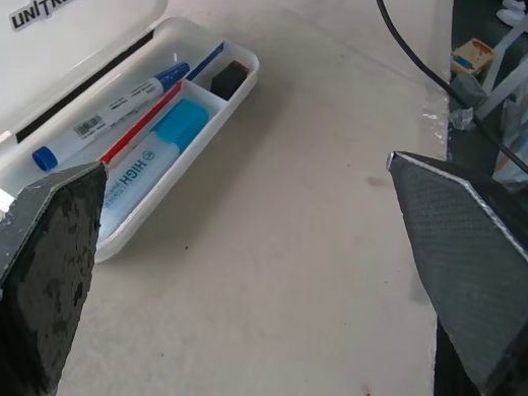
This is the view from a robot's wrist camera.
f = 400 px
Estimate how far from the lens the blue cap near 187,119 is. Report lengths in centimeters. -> 25.3 cm.
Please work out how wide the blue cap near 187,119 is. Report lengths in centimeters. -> 2.3 cm.
